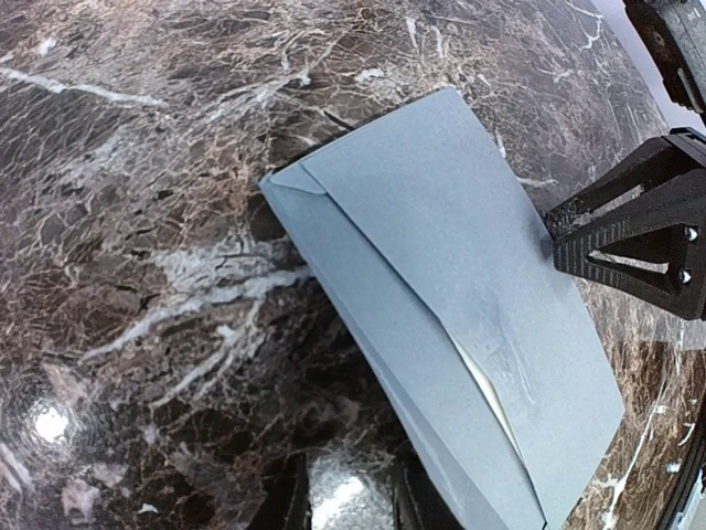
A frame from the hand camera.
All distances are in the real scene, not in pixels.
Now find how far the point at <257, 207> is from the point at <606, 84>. 0.34 m
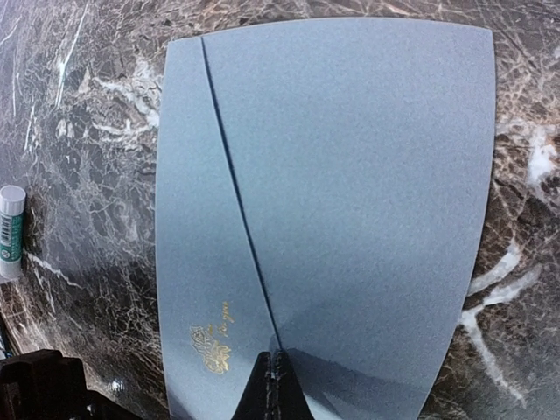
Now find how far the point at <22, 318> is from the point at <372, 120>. 0.38 m
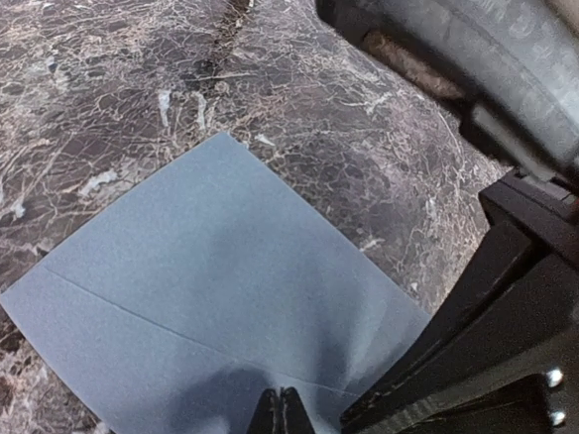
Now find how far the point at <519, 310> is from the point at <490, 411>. 0.05 m
